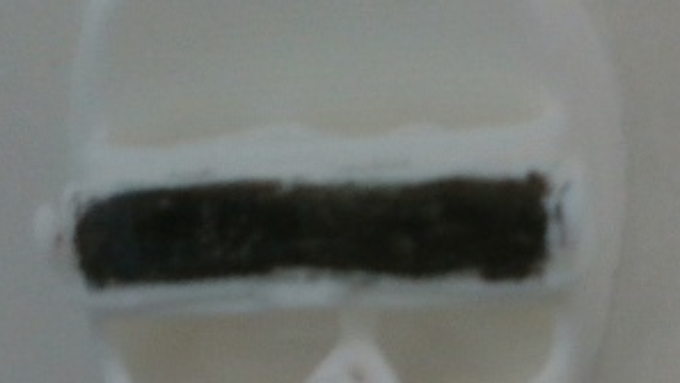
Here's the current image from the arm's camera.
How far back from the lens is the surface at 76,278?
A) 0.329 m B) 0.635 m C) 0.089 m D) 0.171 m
C
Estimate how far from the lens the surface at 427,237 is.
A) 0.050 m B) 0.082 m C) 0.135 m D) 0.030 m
B
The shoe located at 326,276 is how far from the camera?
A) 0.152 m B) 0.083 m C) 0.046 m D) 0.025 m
B
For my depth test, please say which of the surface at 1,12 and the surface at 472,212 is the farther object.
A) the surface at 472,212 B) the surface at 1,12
B
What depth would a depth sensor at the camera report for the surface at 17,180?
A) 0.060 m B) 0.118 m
B
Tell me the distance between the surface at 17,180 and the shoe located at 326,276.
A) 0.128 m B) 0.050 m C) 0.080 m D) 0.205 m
B
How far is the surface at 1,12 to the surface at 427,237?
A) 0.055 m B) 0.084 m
A
